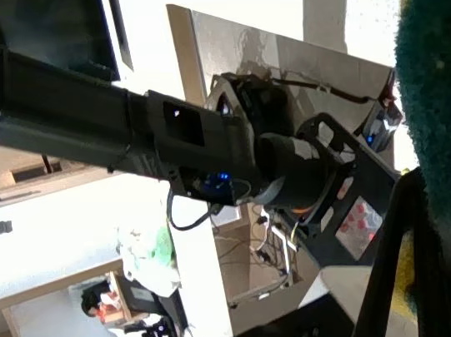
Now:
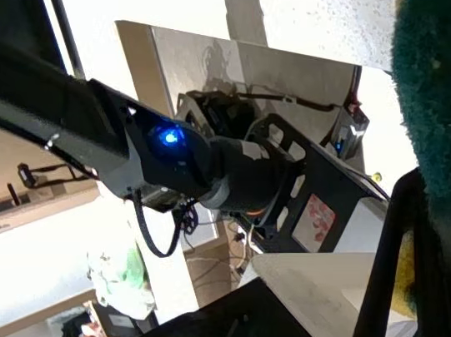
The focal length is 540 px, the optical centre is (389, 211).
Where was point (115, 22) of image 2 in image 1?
[166, 6]
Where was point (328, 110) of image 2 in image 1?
[361, 102]
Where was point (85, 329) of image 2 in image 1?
[104, 297]
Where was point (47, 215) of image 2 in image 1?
[77, 185]
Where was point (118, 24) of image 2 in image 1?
[168, 8]
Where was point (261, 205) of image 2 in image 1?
[307, 203]
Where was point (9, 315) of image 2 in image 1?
[34, 280]
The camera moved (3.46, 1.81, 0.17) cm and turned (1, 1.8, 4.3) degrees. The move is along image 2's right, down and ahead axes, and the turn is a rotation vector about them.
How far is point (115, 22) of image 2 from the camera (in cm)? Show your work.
In image 1: (166, 6)
Lens distortion: small
Without the rotation = (166, 6) rotated by (-1, -1.8, -4.3) degrees = (133, 32)
Disparity in x = 133 - 115 = 18 px
Pixels from centre = 133 - 389 = -256 px
Depth = (focal length × move right - pixels from centre × move ahead) / disparity = (540 × 3.46 - (-256) × 0.17) / 18 = (1868.4 - (-43.52)) / 18 = 1911.92 / 18 = 106.2 cm
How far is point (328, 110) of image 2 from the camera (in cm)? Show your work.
In image 1: (361, 102)
Lens distortion: small
Without the rotation = (361, 102) rotated by (-1, -1.8, -4.3) degrees = (336, 115)
Disparity in x = 336 - 328 = 8 px, too small to triangulate
Estimated depth ≈ 199.9 cm
